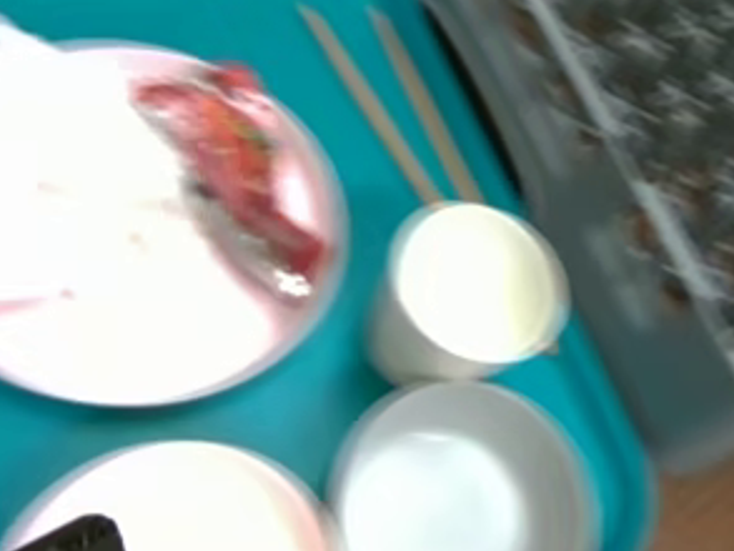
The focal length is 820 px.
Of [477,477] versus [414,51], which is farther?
[414,51]

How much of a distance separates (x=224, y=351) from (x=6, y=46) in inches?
6.53

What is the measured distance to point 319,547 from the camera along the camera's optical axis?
1.110 feet

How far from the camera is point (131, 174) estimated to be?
42.9 cm

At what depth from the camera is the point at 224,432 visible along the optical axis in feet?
1.29

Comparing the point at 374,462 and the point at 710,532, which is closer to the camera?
the point at 374,462

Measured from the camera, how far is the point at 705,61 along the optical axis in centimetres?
50.3

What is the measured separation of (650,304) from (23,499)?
0.30m

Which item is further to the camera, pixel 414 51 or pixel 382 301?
pixel 414 51

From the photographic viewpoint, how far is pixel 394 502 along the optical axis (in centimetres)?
39.1

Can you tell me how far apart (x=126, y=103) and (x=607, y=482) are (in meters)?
0.32

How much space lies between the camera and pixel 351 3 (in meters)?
0.52

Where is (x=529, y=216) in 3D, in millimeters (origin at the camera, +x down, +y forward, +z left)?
(-35, 472, -97)

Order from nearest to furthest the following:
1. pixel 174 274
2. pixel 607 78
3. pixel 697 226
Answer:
1. pixel 174 274
2. pixel 607 78
3. pixel 697 226

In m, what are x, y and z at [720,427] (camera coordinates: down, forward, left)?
(0.077, 0.386, -0.178)

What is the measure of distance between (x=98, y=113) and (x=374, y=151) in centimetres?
14.3

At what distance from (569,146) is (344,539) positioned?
0.766 feet

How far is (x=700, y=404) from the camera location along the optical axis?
15.44 inches

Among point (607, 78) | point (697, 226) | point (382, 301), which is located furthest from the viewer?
point (697, 226)

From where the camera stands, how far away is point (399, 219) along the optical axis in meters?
0.46

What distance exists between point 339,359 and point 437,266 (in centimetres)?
8.8

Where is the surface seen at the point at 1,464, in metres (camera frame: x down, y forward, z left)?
(0.078, 0.366, 0.147)

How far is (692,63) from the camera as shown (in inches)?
19.51
